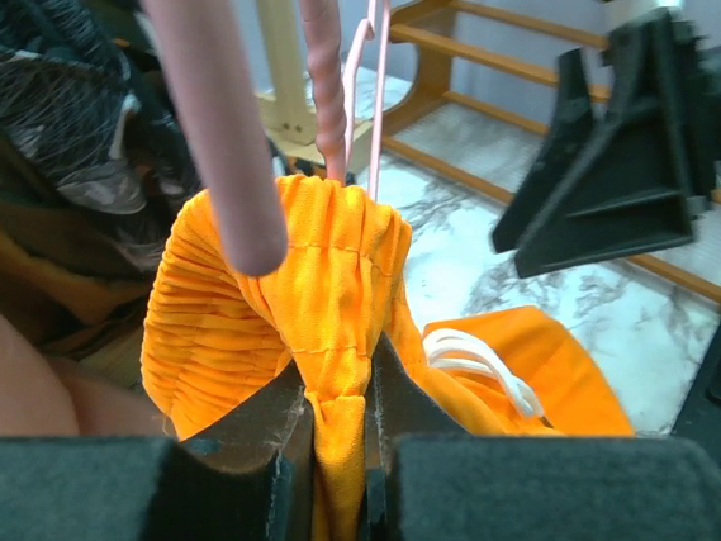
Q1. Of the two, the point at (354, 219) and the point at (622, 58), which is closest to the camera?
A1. The point at (354, 219).

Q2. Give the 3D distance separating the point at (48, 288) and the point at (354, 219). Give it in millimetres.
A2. Around 325 millimetres.

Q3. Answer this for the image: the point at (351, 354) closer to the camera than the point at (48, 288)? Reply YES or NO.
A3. YES.

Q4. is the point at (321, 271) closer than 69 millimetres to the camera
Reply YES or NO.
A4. NO.

